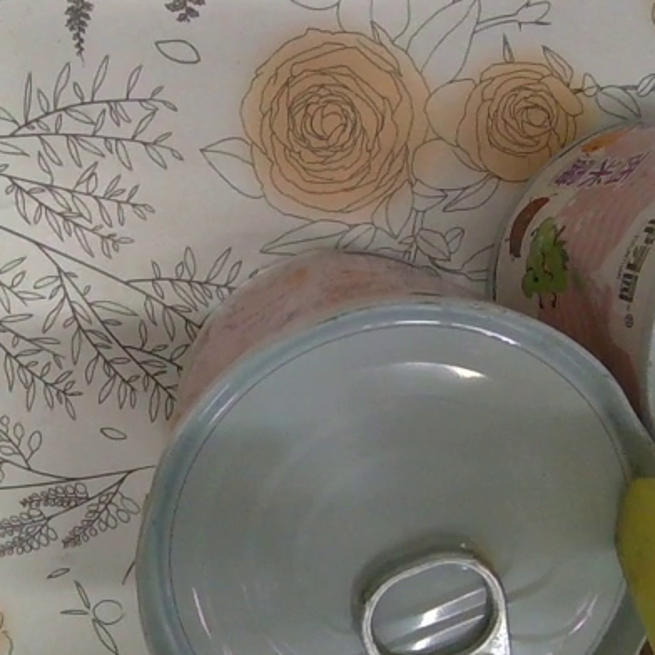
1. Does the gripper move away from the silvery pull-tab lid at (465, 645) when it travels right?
No
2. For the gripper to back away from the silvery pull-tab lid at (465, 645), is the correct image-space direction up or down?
Up
